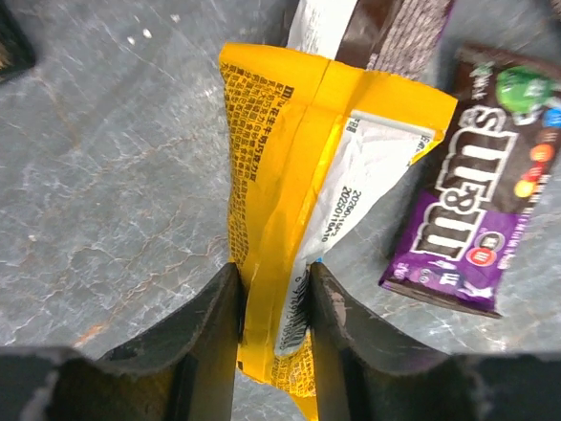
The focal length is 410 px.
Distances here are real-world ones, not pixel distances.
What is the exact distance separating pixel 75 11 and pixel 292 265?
13.8 cm

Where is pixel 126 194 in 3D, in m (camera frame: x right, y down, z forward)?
(-0.075, -0.008, 0.202)

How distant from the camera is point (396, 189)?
0.200m

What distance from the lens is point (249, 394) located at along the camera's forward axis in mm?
264

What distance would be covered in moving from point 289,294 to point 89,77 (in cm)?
13.1

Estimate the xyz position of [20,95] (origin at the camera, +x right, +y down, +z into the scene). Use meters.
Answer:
(-0.114, -0.051, 0.181)

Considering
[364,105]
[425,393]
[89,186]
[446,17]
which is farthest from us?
[89,186]

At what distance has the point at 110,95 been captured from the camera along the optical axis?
0.181 metres

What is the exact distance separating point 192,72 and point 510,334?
226 mm

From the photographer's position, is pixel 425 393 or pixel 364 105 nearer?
pixel 425 393

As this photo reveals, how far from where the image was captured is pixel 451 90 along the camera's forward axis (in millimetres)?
170

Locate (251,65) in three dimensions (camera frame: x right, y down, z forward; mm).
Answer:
(-8, -41, 118)

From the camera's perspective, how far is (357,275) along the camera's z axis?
22.2 centimetres

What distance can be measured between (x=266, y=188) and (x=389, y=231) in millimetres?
111

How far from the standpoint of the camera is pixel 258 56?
0.117m

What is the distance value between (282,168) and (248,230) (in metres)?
0.022

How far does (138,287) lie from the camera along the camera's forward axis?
0.226 m

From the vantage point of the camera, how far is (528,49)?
0.171 metres

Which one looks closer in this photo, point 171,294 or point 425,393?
point 425,393

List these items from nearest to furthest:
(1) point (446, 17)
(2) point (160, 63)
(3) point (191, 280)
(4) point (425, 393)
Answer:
(4) point (425, 393), (1) point (446, 17), (2) point (160, 63), (3) point (191, 280)

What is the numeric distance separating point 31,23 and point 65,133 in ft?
0.150

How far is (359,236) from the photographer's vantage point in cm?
21.2

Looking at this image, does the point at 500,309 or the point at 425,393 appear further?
the point at 500,309
